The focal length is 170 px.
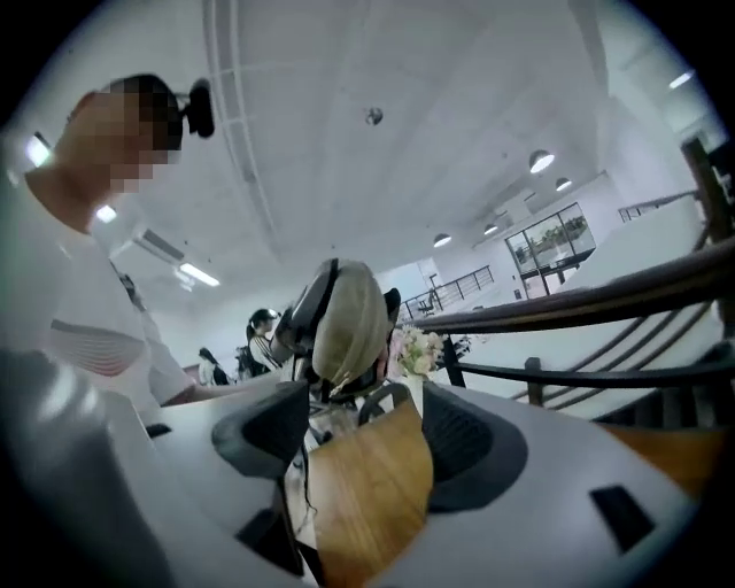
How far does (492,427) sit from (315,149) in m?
2.974

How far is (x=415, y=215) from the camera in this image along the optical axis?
4382 millimetres

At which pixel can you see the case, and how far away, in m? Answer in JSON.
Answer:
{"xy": [350, 311], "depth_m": 0.113}

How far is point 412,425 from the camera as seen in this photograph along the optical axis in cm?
49.1

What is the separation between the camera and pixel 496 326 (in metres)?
0.420

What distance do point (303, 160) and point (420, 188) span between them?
2.579 m

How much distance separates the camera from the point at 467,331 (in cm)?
52.5

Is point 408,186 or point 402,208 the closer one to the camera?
point 408,186

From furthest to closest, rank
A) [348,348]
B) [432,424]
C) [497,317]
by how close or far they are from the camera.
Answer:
[497,317] > [348,348] > [432,424]

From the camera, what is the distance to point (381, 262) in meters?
4.859

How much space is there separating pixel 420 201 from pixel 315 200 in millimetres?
2548

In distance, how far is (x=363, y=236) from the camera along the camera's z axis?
456.3cm

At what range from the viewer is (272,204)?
2600 millimetres

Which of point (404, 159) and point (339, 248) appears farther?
point (339, 248)

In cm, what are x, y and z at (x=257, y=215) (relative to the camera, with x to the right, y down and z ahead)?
(-179.6, -137.7, 246.9)

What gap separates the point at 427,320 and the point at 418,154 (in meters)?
3.276

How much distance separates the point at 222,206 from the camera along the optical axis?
1.982 meters

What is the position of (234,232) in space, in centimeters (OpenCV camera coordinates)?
(-237.1, -118.7, 261.1)
